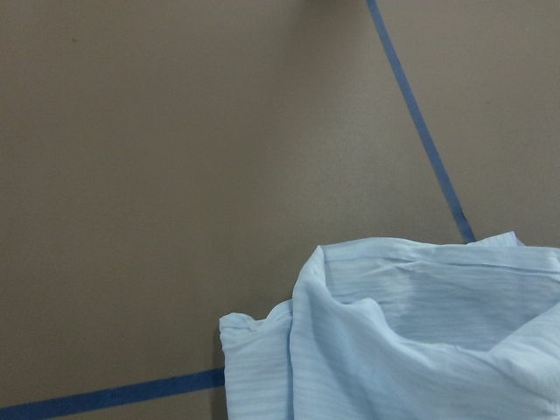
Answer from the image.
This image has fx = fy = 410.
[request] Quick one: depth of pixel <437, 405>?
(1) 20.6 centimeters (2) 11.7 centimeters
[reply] (1)
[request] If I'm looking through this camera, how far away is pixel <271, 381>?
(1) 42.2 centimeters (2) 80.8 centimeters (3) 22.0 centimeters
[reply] (3)
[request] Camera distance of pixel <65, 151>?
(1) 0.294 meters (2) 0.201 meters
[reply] (1)
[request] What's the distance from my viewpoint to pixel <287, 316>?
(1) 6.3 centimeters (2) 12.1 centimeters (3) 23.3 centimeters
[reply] (3)
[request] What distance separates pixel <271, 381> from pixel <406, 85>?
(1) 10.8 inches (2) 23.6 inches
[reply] (1)
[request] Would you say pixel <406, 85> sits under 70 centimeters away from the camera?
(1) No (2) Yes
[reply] (2)
